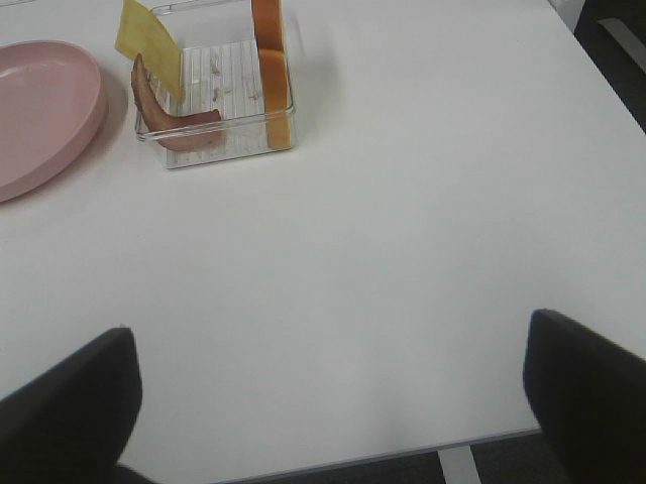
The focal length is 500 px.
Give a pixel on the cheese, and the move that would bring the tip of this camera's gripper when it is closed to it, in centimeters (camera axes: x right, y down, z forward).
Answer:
(150, 41), offset (-16.1, -20.2, 35.6)

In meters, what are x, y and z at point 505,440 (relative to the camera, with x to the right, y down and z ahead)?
(0.108, 0.129, 0.303)

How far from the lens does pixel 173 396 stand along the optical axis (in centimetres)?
33.5

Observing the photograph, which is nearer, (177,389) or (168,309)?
(177,389)

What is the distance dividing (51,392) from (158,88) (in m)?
0.433

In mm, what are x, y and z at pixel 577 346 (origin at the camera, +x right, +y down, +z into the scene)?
(49, 24, 98)

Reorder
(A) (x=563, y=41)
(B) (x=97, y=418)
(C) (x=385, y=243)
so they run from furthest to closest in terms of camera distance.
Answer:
(A) (x=563, y=41)
(C) (x=385, y=243)
(B) (x=97, y=418)

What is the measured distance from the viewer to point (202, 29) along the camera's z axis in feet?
1.873

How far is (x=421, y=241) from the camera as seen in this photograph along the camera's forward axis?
1.260 feet

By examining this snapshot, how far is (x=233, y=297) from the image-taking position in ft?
1.221

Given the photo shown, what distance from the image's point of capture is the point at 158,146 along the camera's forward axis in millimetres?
427

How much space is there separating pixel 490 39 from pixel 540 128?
0.128m

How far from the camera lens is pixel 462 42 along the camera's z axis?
1.680 feet

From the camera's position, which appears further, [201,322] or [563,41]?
[563,41]

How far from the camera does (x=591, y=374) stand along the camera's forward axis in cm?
9.4

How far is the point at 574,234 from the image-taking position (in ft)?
1.229

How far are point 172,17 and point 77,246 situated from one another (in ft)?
1.024

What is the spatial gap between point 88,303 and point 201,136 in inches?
6.19
